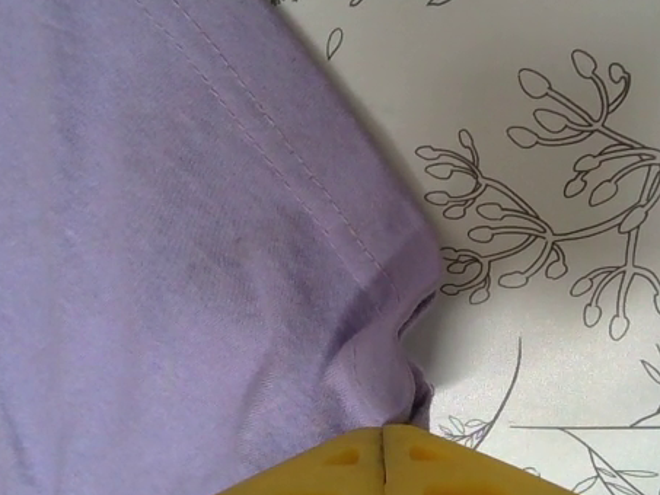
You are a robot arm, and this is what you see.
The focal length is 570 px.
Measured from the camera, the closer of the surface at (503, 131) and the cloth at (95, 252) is the surface at (503, 131).
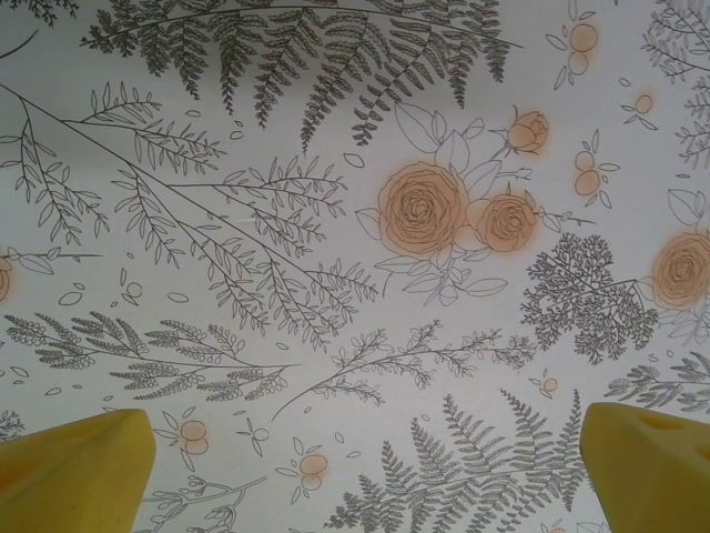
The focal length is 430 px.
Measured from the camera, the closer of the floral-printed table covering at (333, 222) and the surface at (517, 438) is the floral-printed table covering at (333, 222).
